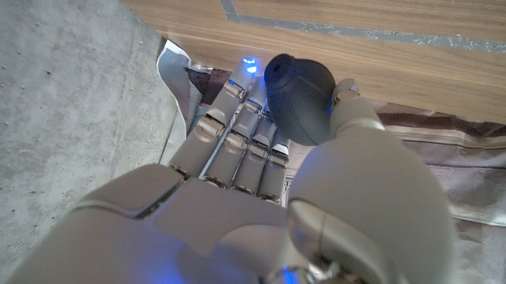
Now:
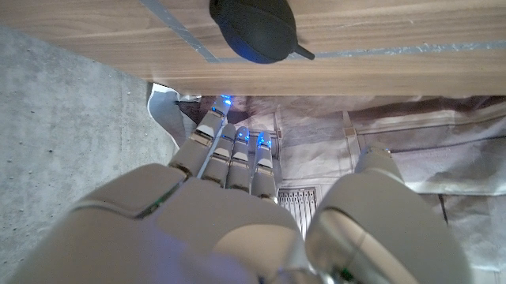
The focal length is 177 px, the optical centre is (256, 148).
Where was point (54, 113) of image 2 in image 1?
[60, 35]
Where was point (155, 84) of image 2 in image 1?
[169, 41]
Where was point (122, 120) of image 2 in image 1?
[129, 67]
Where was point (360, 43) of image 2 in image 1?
[391, 21]
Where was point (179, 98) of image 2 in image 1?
[189, 65]
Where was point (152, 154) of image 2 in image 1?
[152, 113]
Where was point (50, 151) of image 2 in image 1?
[48, 73]
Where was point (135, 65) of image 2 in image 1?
[152, 10]
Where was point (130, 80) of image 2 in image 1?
[145, 30]
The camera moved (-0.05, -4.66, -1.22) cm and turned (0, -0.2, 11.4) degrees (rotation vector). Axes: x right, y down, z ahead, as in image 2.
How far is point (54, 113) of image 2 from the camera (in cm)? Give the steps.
In image 1: (60, 35)
Lens distortion: small, but non-square pixels can throw off triangulation
Depth: about 28.8 cm
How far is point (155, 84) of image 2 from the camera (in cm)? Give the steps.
In image 1: (169, 41)
Lens distortion: small, but non-square pixels can throw off triangulation
Depth: about 45.5 cm
